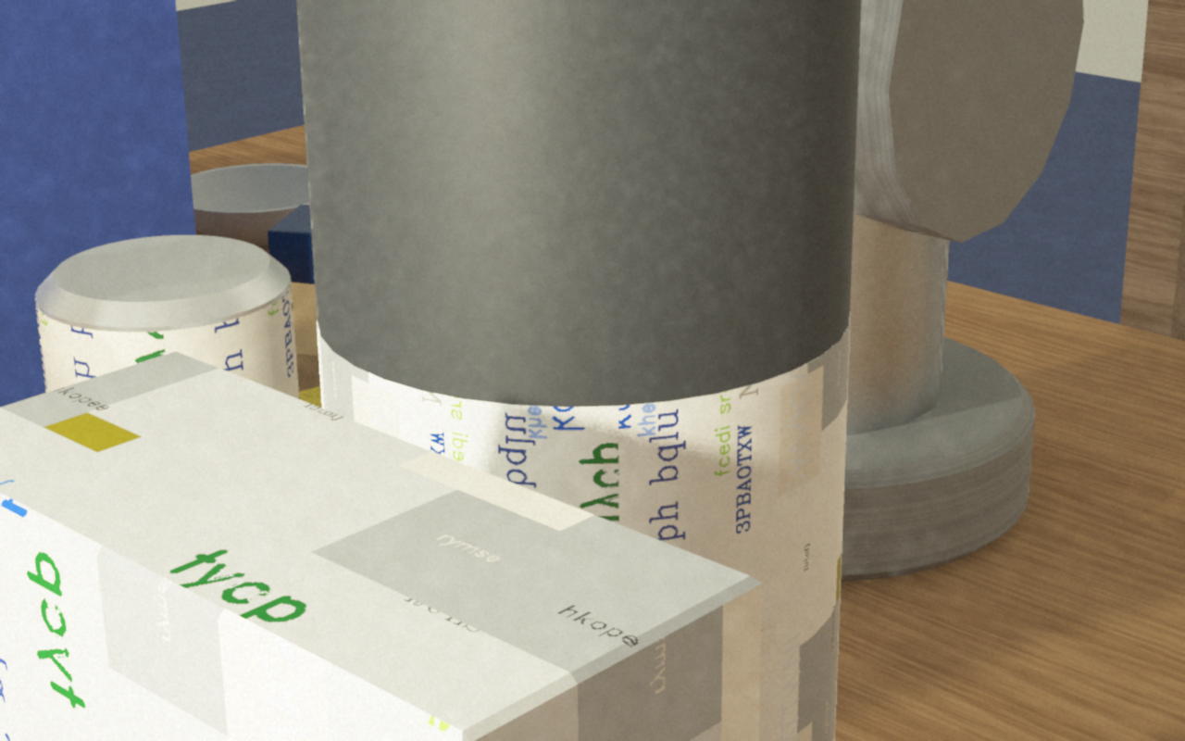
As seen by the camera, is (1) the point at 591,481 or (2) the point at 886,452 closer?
(1) the point at 591,481

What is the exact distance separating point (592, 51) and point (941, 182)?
286 mm

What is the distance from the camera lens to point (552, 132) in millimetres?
278

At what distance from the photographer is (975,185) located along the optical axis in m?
0.559

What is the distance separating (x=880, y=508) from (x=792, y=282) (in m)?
0.276

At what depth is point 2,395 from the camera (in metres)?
0.610

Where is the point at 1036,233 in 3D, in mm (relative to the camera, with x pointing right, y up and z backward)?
(860, 265, -3894)

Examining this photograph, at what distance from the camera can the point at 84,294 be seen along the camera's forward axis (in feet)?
1.339

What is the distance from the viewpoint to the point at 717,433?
300 millimetres

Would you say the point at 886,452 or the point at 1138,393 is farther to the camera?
the point at 1138,393

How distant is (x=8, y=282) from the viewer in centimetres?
60.4

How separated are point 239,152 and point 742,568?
29.98 inches

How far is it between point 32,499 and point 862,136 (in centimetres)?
35.9

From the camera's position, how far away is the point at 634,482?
298mm

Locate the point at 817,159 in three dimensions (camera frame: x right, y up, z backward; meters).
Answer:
(0.033, 0.031, -0.298)

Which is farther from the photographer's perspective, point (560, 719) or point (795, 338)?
point (795, 338)

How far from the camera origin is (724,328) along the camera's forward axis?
294mm

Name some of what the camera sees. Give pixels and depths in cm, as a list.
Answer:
- bowl [247, 195]: 92.0 cm
